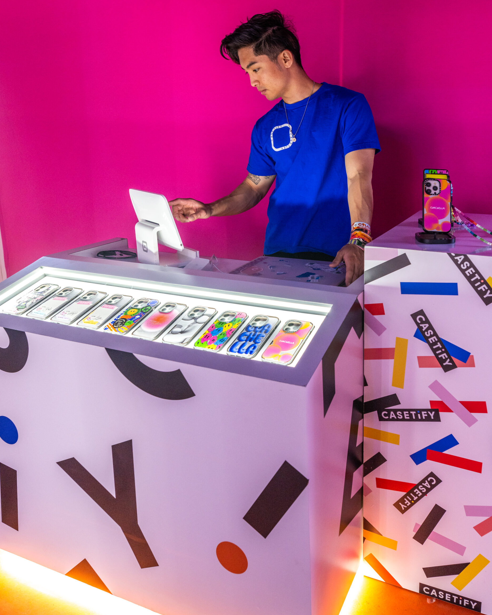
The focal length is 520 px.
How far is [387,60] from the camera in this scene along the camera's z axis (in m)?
2.22

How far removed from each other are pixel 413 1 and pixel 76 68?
6.76 ft

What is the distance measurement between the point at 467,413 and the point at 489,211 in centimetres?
111

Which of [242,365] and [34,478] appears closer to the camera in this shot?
[242,365]

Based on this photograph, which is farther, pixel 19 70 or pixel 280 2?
pixel 19 70

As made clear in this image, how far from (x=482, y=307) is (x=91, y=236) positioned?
2771 millimetres

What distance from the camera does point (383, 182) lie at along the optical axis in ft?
7.81

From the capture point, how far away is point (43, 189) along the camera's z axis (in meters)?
3.62

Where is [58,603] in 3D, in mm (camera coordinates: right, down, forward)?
(-596, 942, 1659)

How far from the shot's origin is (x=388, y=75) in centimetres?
223

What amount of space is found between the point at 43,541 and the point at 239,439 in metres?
0.93

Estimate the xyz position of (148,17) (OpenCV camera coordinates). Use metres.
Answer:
(-0.53, -1.58, 2.85)

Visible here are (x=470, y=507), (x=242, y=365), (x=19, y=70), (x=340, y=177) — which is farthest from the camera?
(x=19, y=70)

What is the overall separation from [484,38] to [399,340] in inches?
52.8

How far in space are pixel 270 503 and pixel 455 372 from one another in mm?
607

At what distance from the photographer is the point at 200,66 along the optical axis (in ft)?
9.08

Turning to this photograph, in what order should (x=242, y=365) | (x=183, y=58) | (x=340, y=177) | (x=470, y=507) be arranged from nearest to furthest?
(x=242, y=365) < (x=470, y=507) < (x=340, y=177) < (x=183, y=58)

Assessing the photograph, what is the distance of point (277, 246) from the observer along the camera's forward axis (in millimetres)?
2298

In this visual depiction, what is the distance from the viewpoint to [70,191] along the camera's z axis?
11.5ft

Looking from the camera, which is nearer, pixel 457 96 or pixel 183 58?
pixel 457 96

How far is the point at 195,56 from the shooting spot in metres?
2.77

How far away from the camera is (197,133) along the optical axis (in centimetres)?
288

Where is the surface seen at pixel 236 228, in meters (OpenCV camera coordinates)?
(-0.05, -0.44, 2.95)
